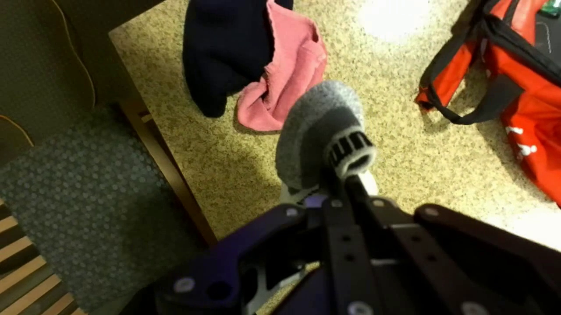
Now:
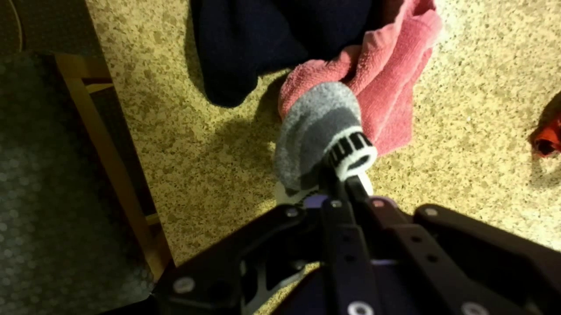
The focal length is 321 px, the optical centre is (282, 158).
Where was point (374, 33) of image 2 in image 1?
[266, 67]
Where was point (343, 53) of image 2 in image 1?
[261, 77]
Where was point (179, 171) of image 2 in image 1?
[197, 161]
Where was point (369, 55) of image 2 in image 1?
[269, 78]
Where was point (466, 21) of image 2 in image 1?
[349, 34]
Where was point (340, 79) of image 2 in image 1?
[264, 92]
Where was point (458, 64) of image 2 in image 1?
[352, 62]
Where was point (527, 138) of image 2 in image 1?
[414, 101]
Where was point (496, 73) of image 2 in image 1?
[379, 62]
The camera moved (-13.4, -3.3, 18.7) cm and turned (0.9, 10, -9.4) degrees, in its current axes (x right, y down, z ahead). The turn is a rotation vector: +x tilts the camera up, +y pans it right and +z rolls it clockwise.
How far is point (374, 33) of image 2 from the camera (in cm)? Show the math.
In image 1: (266, 67)
Lens distortion: small
With the camera's turn undone = (266, 67) rotated by (-0.9, -10, 9.4) degrees = (224, 65)
Disparity in x = 224 − 374 = -150 px
Pixels from centre = 224 − 282 = -58 px
Depth = (focal length × move right − pixels from centre × move ahead) / disparity = (321 × (-13.4) − (-58) × 18.7) / (-150) = (-4301.4 − (-1084.6)) / (-150) = -3216.8 / (-150) = 21.4 cm
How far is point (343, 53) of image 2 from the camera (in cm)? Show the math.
In image 1: (261, 77)
Lens distortion: small
With the camera's turn undone = (261, 77) rotated by (-0.9, -10, 9.4) degrees = (218, 73)
Disparity in x = 218 − 343 = -125 px
Pixels from centre = 218 − 282 = -64 px
Depth = (focal length × move right − pixels from centre × move ahead) / disparity = (321 × (-13.4) − (-64) × 18.7) / (-125) = (-4301.4 − (-1196.8)) / (-125) = -3104.6 / (-125) = 24.8 cm
